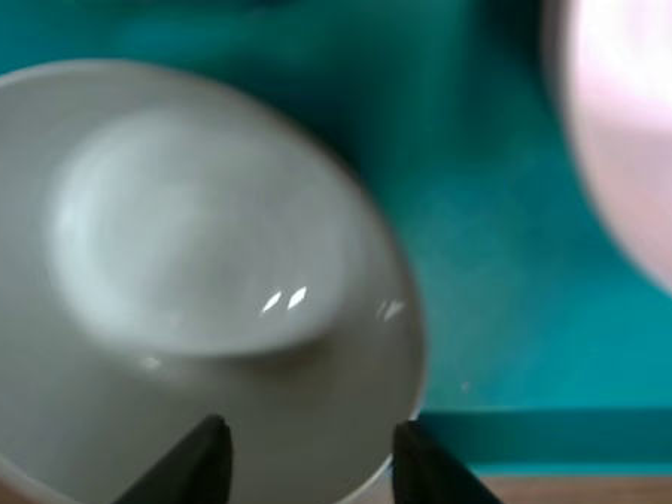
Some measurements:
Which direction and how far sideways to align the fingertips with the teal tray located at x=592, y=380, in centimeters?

It comes to 9.0 centimeters to the right.

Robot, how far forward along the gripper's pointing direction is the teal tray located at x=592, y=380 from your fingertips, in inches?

2.0 inches ahead.

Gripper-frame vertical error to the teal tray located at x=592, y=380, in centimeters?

The gripper should go 2.7 centimeters down.

